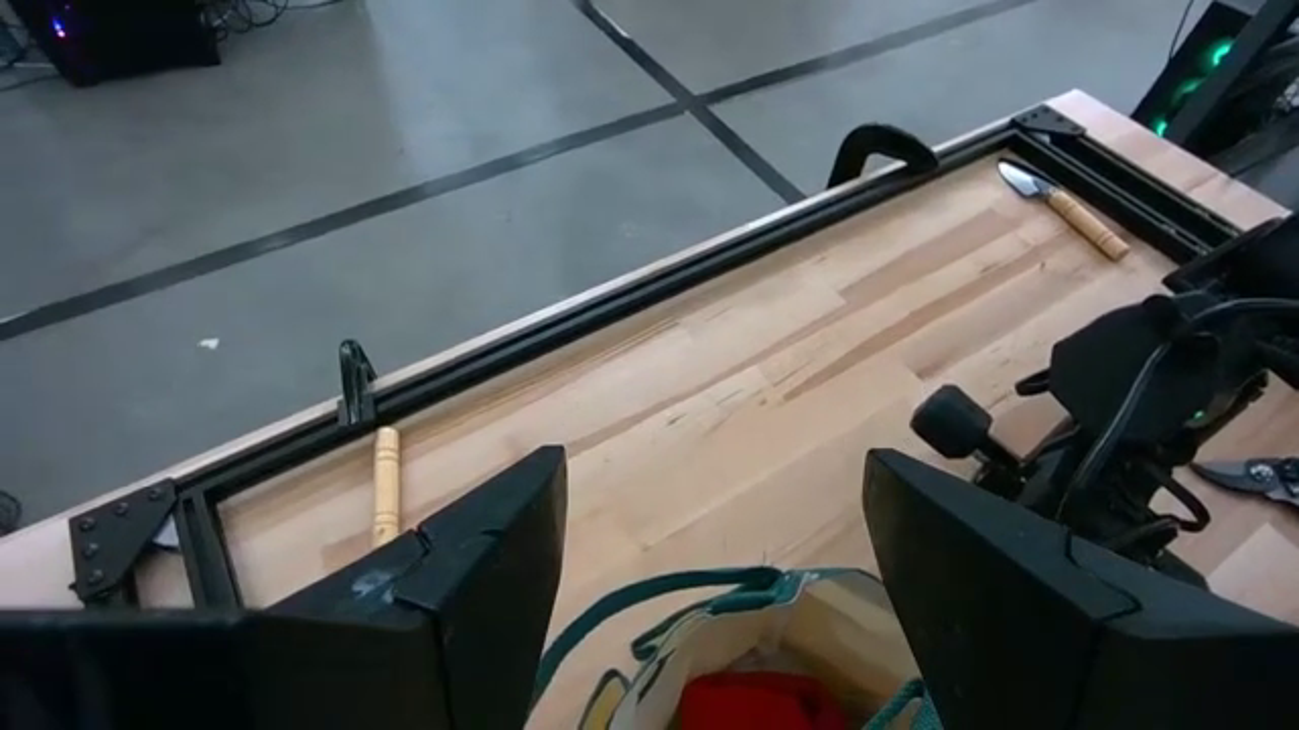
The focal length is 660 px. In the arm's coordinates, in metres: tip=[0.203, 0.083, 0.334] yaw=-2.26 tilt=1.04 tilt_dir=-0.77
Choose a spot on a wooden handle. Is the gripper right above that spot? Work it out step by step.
Wooden handle: pixel (386, 481)
Going straight down, the gripper lands: below the picture
Gap right in the picture ≈ -0.154 m
Gap up in the picture ≈ 0.175 m
Picture right, in the arm's axes = (cos(yaw), sin(yaw)) = (cos(-2.26), sin(-2.26)) = (-0.636, -0.772)
Picture up, in the arm's axes = (-sin(yaw), cos(yaw)) = (0.772, -0.636)
Move = gap right × picture right + gap up × picture up = -0.154 × (-0.636, -0.772) + 0.175 × (0.772, -0.636) = (0.233, 0.008) m
Target = tip + move = (0.203, 0.083) + (0.233, 0.008) = (0.436, 0.091) m
Length of the move = √(0.233² + 0.008²) = 0.233 m
Lined up (within 0.02 m)? 0.233 ≥ 0.02, so no
